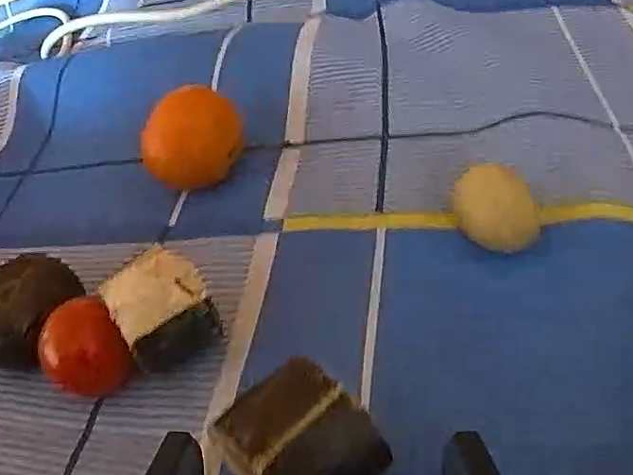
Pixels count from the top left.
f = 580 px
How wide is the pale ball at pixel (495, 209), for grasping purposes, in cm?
Close to 3.0 cm.
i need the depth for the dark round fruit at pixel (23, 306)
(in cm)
The camera is 16.4 cm from the dark round fruit at pixel (23, 306).
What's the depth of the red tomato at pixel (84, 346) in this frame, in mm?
It's 148 mm away.
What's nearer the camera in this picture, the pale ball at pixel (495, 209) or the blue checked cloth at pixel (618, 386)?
The blue checked cloth sits closer.
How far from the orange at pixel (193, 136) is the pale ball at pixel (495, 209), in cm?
About 10.7 cm apart.
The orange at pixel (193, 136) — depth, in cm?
Roughly 19.8 cm.
